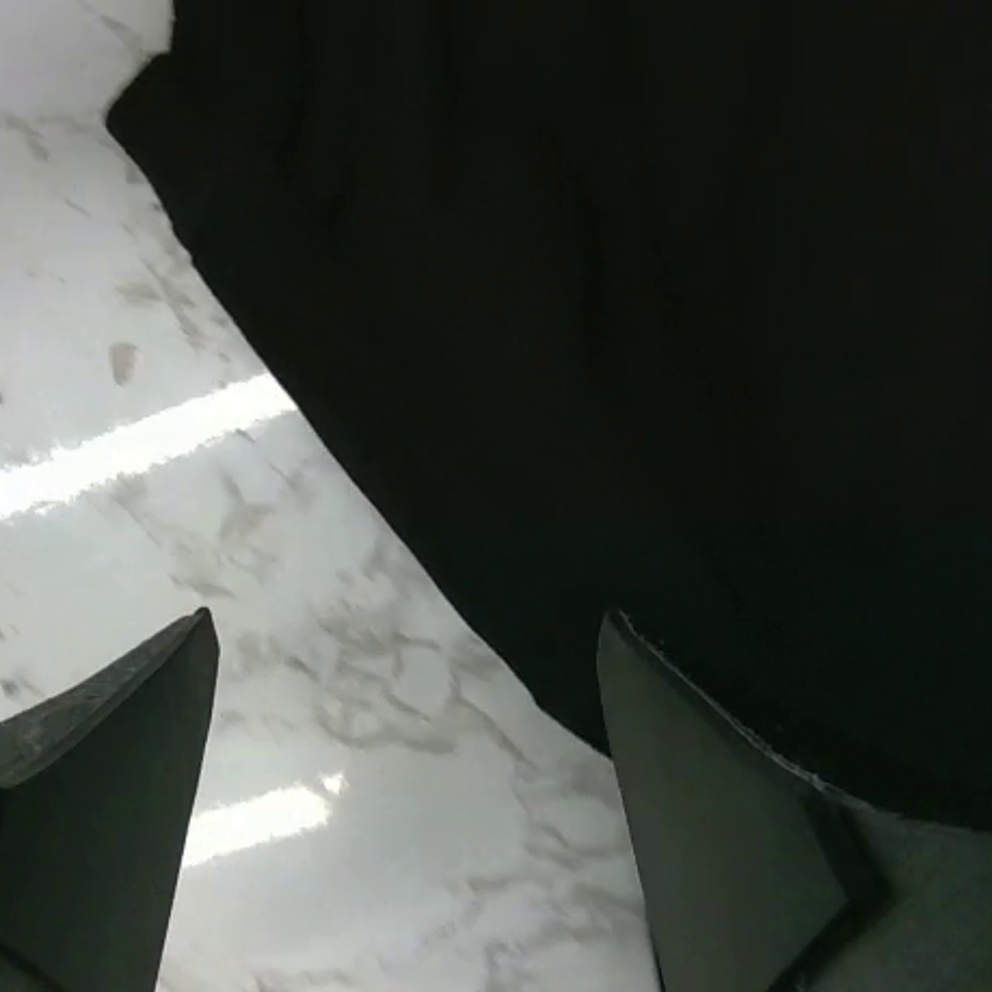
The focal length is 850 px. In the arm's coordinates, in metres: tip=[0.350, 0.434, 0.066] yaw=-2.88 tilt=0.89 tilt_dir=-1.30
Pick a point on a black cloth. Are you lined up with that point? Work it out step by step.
Black cloth: at (690, 314)
Spot straight below the gripper: (410, 614)
Gap right in the image ≈ 0.065 m
Gap up in the image ≈ 0.070 m
Image right, in the arm's axes = (cos(yaw), sin(yaw)) = (cos(-2.88), sin(-2.88)) = (-0.966, -0.259)
Image up, in the arm's axes = (-sin(yaw), cos(yaw)) = (0.259, -0.966)
Move = gap right × image right + gap up × image up = 0.065 × (-0.966, -0.259) + 0.070 × (0.259, -0.966) = (-0.045, -0.084) m
Target = tip + move = (0.350, 0.434) + (-0.045, -0.084) = (0.305, 0.350) m
Length of the move = √((-0.045)² + (-0.084)²) = 0.095 m
Lined up (within 0.02 m)? 0.095 ≥ 0.02, so no
